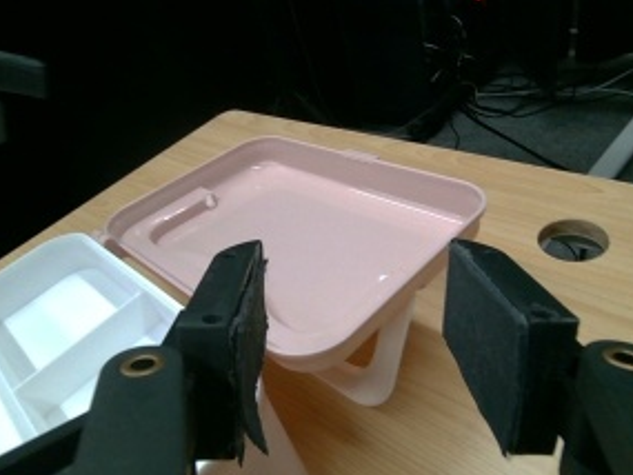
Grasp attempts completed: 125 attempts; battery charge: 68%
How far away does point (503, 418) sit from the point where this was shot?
7.6 cm
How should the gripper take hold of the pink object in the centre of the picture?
It should grip the raised rim gently and avoid squeezing hard enough to bend it.
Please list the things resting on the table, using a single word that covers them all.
Containers
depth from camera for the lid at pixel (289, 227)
32.7 cm
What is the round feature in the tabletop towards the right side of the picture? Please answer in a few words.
A hole for cables
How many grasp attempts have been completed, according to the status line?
According to the status line, 125 grasp attempts have been completed.
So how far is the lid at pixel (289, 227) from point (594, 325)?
21.0 cm
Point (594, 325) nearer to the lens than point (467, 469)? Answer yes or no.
no
